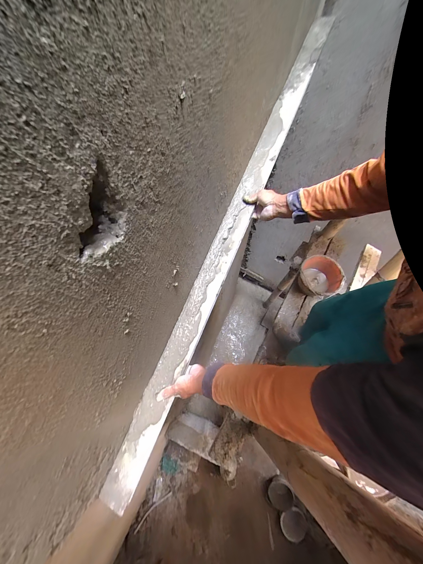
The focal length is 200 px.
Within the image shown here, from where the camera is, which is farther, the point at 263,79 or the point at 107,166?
the point at 263,79

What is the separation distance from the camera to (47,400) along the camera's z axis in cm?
21.5

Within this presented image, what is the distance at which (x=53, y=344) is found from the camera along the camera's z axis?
194 millimetres

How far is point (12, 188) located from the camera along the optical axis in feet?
0.395

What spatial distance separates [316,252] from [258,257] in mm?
1267

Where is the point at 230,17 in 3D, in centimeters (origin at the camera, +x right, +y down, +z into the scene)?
(2.5, -34.9, 26.1)

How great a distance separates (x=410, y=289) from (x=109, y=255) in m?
0.366

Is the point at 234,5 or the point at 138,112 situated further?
the point at 234,5

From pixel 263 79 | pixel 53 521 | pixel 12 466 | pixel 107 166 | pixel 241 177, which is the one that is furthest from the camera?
pixel 241 177

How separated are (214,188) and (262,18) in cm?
29.1

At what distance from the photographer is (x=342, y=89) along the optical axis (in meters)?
1.012

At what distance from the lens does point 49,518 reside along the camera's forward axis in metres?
0.320

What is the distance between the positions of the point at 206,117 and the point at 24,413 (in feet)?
1.416

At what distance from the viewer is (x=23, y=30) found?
10.0 cm

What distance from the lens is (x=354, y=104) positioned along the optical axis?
1.013 m

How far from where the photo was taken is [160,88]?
0.195 metres

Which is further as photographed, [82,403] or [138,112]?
[82,403]

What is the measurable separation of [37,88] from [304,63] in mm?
1025

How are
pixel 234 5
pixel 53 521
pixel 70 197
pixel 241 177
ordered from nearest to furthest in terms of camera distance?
pixel 70 197 → pixel 234 5 → pixel 53 521 → pixel 241 177

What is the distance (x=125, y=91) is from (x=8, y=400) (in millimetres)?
282

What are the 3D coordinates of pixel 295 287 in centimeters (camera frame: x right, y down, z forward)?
(54.4, 3.4, 127.6)

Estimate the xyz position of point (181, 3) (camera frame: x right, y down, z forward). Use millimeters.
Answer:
(-27, -254, 180)

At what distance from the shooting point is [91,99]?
14.1 cm
